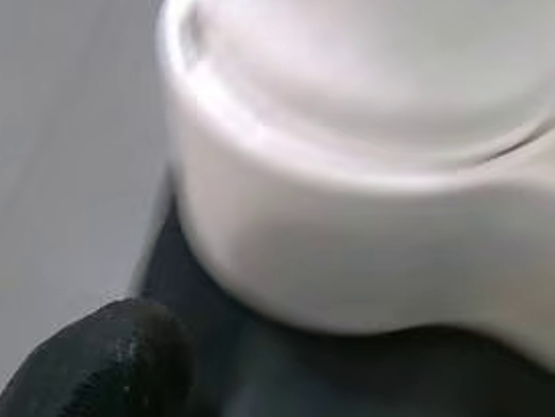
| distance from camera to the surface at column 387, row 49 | 3 inches |
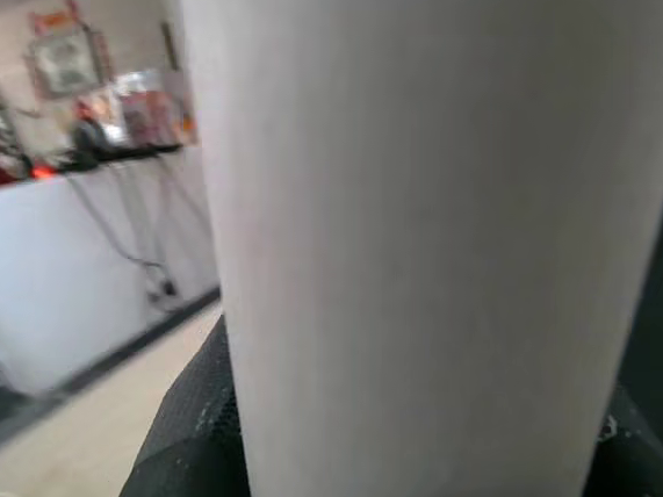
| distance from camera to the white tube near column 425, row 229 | 2 inches |
